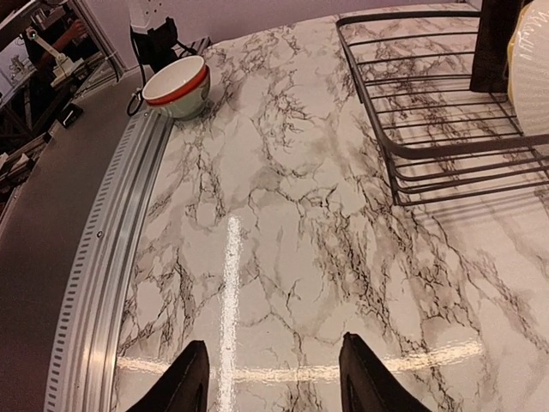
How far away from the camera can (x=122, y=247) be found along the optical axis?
360mm

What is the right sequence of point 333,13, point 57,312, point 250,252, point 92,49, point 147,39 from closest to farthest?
point 250,252
point 57,312
point 147,39
point 333,13
point 92,49

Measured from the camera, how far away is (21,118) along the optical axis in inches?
101.41

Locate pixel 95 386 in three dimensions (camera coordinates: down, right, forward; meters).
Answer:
(0.207, -0.196, 0.252)

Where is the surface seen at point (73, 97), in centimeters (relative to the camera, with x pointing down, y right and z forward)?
(-39.0, -71.2, 87.4)

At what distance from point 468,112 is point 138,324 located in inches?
19.10

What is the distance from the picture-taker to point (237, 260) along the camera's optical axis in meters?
0.300

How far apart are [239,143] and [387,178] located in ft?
0.672

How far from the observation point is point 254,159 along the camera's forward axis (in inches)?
14.87

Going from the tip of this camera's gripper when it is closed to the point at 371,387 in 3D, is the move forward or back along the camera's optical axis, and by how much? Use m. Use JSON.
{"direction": "back", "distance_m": 0.031}

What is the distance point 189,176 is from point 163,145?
110 millimetres

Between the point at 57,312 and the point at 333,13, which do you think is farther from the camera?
the point at 333,13

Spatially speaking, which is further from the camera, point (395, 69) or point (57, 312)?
point (395, 69)

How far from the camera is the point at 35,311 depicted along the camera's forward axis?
342 mm

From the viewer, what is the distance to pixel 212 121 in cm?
45.8

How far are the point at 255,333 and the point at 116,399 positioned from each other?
0.176m

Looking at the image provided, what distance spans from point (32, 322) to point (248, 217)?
1.255 ft

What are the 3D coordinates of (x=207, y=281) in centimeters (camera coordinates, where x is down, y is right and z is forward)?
(8.0, -6.3, 29.5)

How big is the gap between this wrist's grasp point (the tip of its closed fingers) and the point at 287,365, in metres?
0.158

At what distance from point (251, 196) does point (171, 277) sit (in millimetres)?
131

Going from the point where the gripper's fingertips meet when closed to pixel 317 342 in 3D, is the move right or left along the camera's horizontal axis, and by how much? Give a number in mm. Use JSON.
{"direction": "right", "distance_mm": 40}

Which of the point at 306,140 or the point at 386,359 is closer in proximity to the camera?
the point at 386,359

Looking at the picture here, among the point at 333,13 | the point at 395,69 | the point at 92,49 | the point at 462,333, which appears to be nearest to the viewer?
the point at 462,333

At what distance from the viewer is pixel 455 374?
0.579 feet

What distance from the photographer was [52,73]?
1.096m

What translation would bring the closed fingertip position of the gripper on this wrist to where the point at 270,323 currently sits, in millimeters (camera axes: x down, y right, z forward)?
(56, 0, 158)

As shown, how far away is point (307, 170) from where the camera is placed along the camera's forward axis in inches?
13.44
